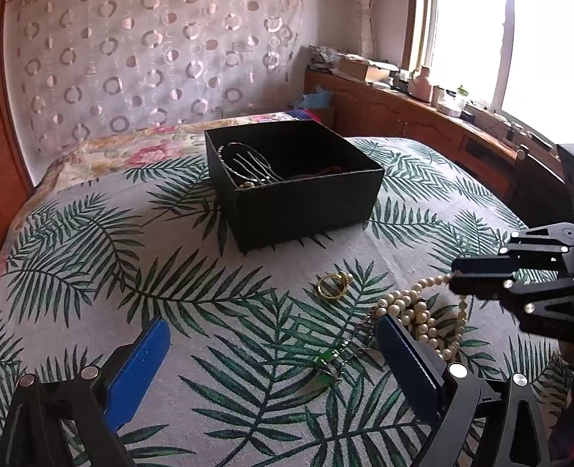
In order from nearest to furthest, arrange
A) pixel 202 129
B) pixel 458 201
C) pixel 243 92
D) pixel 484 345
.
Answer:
pixel 484 345
pixel 458 201
pixel 202 129
pixel 243 92

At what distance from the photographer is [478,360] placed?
0.134 m

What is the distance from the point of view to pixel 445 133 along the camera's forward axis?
111.6cm

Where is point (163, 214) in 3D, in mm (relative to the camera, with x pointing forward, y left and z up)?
(225, 116, 19)

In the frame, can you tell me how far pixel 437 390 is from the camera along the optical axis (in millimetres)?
59

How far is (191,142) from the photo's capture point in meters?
1.069

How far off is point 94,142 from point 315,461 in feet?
4.790

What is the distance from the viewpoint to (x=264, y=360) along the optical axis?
135 millimetres

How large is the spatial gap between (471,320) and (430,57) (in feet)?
7.058

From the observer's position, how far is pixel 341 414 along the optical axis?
0.113 metres

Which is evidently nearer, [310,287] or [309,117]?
[310,287]

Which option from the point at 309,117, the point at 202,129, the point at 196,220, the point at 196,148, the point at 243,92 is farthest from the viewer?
the point at 243,92

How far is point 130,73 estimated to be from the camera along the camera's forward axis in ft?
4.436

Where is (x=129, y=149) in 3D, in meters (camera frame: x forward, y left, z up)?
(1.008, 0.736, 0.408)

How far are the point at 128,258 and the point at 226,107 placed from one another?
205.6 centimetres

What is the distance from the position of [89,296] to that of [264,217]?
0.484ft

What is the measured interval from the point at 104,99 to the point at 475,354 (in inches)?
86.68

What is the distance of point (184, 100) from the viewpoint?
5.608 ft

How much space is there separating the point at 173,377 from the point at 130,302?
2.56 inches

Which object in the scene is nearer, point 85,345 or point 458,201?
point 85,345

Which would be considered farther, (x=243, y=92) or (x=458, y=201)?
(x=243, y=92)

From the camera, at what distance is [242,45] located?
1606 mm

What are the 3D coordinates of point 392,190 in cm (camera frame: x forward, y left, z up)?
(29.2, -12.8, 5.3)
